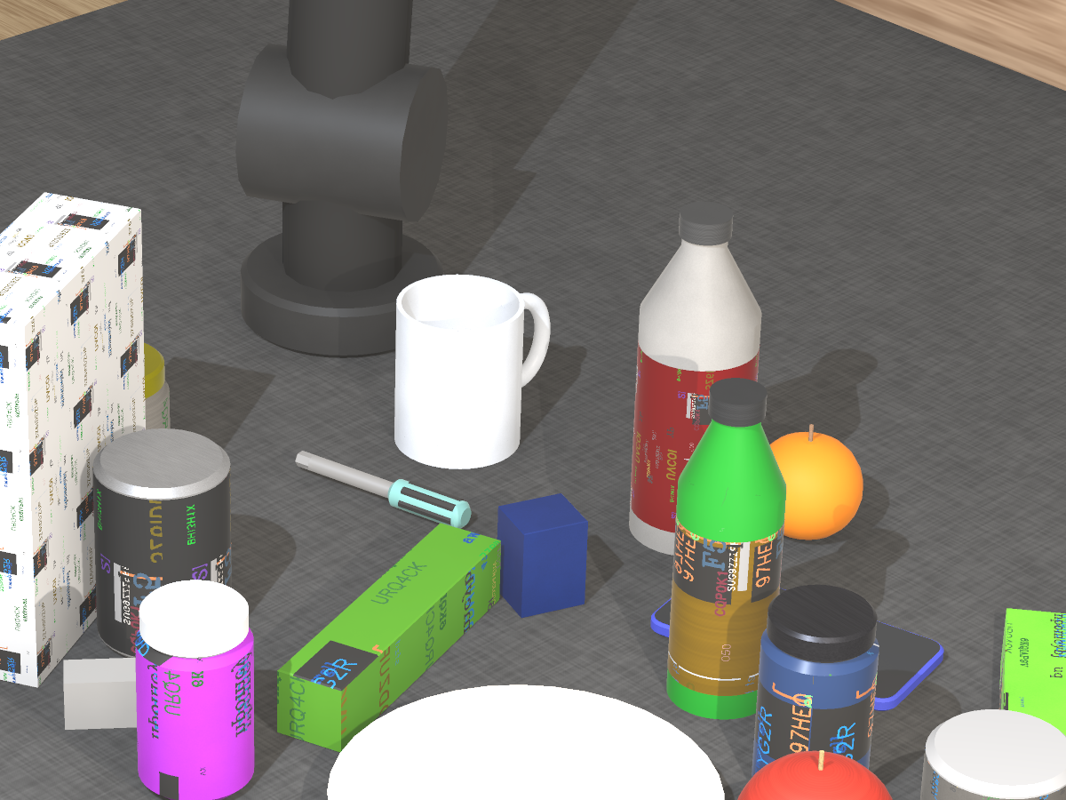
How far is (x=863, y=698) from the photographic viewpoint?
1925mm

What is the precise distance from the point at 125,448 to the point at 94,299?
87 millimetres

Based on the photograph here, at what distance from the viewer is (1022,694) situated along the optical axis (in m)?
1.99

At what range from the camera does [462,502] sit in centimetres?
219.1

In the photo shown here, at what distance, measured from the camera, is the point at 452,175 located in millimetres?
2626

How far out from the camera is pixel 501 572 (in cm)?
212.8

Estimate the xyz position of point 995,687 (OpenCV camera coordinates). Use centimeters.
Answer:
(25.3, 15.7, 206.6)

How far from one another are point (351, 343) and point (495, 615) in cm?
31.5

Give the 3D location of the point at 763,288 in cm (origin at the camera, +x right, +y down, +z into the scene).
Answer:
(15.2, -7.3, 248.7)

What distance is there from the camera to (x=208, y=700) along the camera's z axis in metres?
1.91

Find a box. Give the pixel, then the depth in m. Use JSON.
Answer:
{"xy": [387, 637], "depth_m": 2.017}

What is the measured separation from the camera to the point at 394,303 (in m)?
2.38

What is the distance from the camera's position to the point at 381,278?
94.23 inches

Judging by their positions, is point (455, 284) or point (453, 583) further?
point (455, 284)

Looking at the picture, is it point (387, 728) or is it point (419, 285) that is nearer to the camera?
point (387, 728)

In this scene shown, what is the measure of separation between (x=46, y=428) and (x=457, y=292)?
0.38 metres

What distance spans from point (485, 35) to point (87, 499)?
88.2 cm

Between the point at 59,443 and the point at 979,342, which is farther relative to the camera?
the point at 979,342
